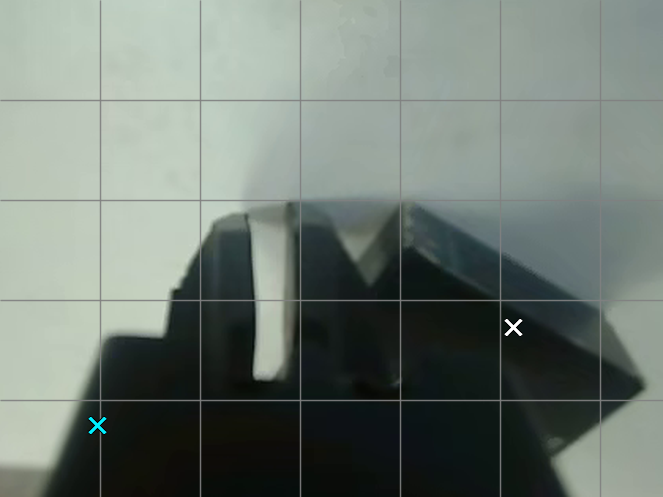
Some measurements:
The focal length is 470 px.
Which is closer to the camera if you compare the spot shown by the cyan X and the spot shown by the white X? The spot shown by the cyan X
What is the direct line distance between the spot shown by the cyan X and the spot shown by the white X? About 3.2 in
